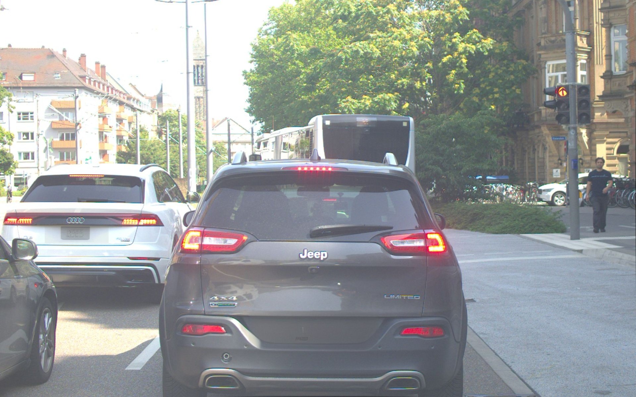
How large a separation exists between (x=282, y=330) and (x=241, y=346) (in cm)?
24

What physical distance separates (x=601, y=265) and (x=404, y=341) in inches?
465

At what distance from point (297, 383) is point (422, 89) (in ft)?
197

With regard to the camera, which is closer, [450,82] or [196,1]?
[196,1]

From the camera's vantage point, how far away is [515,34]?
6737 cm

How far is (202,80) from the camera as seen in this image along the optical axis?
147 ft

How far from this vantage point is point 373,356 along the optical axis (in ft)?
20.5

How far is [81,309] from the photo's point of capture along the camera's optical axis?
1297cm

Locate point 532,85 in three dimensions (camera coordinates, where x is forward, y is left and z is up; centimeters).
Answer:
(7150, -1362, 685)

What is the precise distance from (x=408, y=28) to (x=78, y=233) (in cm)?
5131

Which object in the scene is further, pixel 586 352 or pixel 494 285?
pixel 494 285

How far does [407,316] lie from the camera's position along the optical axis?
245 inches

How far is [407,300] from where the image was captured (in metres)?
6.21

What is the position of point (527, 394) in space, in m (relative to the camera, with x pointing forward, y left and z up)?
(8.11, -1.51, -1.42)

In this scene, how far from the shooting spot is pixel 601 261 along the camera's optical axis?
17.9 metres

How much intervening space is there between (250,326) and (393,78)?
59090 mm

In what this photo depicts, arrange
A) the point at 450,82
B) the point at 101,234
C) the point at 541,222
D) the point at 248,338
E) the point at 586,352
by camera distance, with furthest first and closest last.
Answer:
the point at 450,82 > the point at 541,222 > the point at 101,234 > the point at 586,352 > the point at 248,338

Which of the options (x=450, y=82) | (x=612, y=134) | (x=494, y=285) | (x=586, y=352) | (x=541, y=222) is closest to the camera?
(x=586, y=352)

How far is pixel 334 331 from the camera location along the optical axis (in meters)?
6.34

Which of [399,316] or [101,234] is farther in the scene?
[101,234]

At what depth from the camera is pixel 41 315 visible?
25.5 feet

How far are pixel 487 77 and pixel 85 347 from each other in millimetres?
56724

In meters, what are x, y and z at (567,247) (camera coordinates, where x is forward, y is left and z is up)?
(21.68, -4.82, -1.00)
